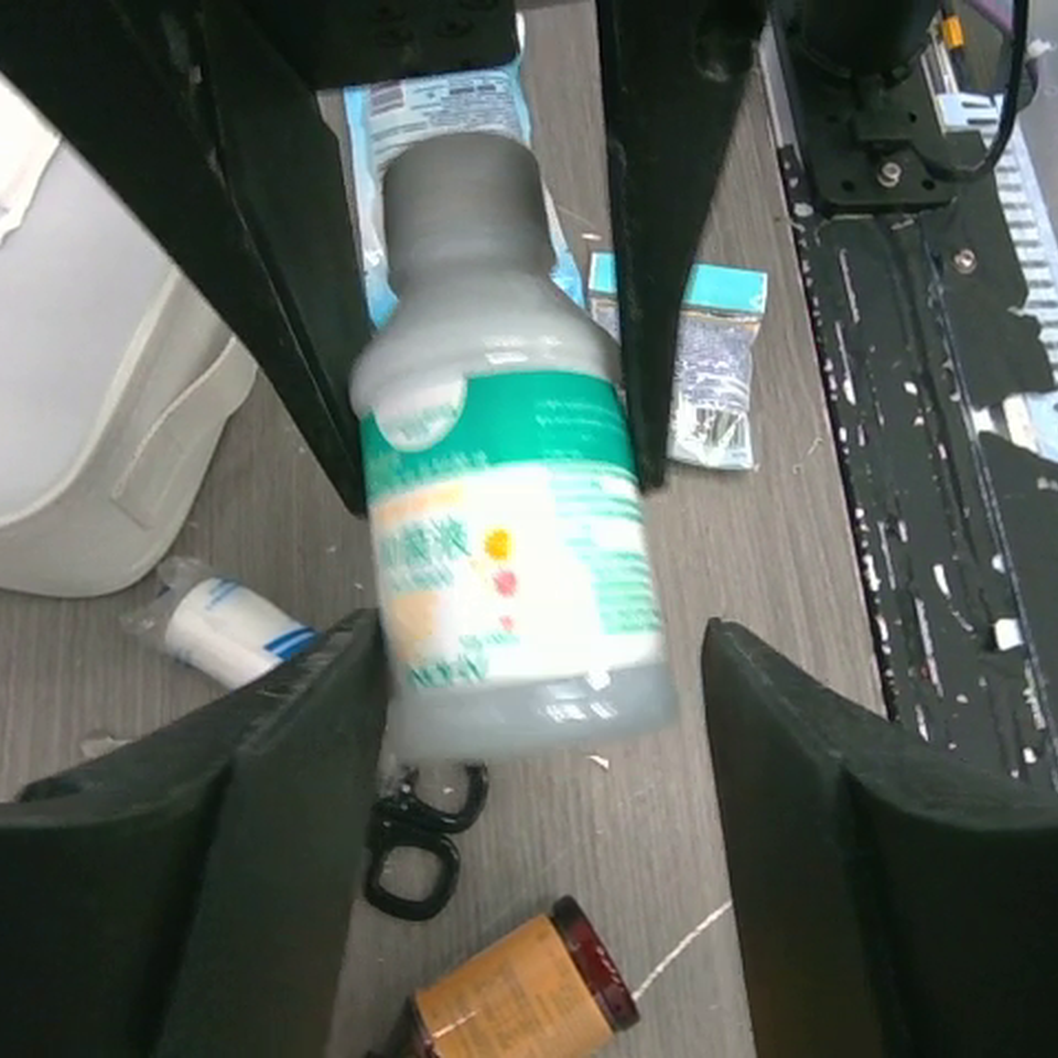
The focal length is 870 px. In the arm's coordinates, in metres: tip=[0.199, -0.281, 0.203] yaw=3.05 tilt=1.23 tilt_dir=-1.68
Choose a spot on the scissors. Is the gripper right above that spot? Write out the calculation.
Scissors: pixel (406, 821)
Spot straight below the gripper: (542, 631)
Error right in the image ≈ -0.044 m
Error up in the image ≈ -0.027 m
Image right, in the arm's axes = (cos(yaw), sin(yaw)) = (cos(3.05), sin(3.05)) = (-0.996, 0.091)
Image up, in the arm's axes = (-sin(yaw), cos(yaw)) = (-0.091, -0.996)
Move = error right * image right + error up * image up = -0.044 * (-0.996, 0.091) + (-0.027) * (-0.091, -0.996) = (0.046, 0.023) m
Target = tip + move = (0.199, -0.281) + (0.046, 0.023) = (0.245, -0.258) m
Length of the move = sqrt(0.046^2 + 0.023^2) = 0.051 m
Lined up (within 0.02 m)? 0.051 >= 0.02, so no
